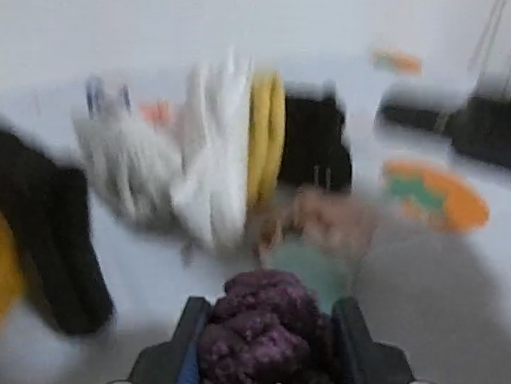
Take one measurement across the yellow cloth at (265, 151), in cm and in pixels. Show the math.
Actual span ≈ 7.2 cm
Edges: (263, 201), (269, 71)
Span in the image = √((269 − 263)² + (201 − 71)²) = 130 px
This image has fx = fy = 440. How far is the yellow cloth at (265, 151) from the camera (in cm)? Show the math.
Distance from the camera = focal length × actual span ÷ span in the image = 440 × 7.2 ÷ 130 = 24.4 cm
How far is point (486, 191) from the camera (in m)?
0.305
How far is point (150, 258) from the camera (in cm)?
20.3
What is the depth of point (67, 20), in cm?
34.8
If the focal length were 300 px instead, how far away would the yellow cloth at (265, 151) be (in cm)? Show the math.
Distance from the camera = focal length × actual span ÷ span in the image = 300 × 7.2 ÷ 130 = 16.6 cm
